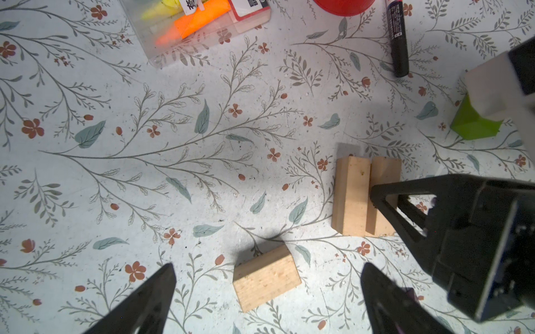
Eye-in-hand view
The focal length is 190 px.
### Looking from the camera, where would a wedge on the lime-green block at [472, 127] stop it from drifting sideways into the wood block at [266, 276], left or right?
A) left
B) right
A

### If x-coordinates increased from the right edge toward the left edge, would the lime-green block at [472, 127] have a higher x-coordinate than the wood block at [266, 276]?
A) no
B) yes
A

